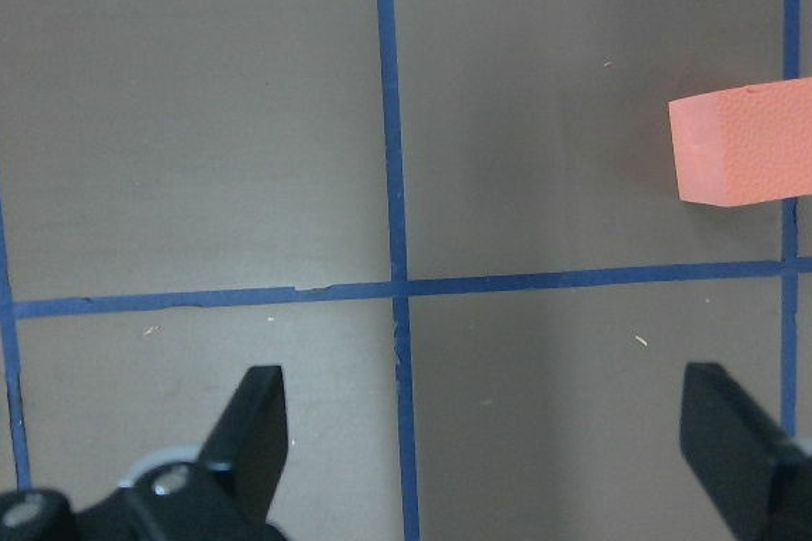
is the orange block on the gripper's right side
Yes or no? yes
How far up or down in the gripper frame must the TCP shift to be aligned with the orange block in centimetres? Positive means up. +4.1
